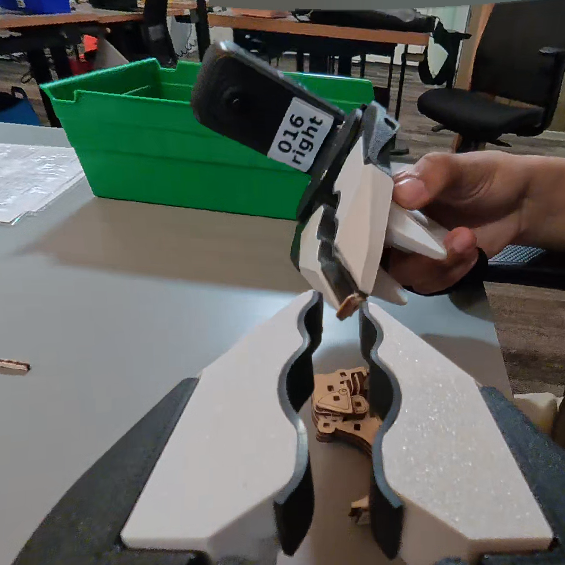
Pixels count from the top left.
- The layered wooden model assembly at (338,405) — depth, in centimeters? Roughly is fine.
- The layered wooden model assembly at (338,405) sits about 21 cm away.
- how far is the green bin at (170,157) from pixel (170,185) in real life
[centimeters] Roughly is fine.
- approx 3 cm
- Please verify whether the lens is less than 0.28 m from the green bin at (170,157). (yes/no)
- no
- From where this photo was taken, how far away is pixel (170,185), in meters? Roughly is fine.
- Estimated at 0.47 m.
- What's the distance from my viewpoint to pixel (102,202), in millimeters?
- About 493 mm.
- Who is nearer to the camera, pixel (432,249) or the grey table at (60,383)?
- Pixel (432,249) is nearer.
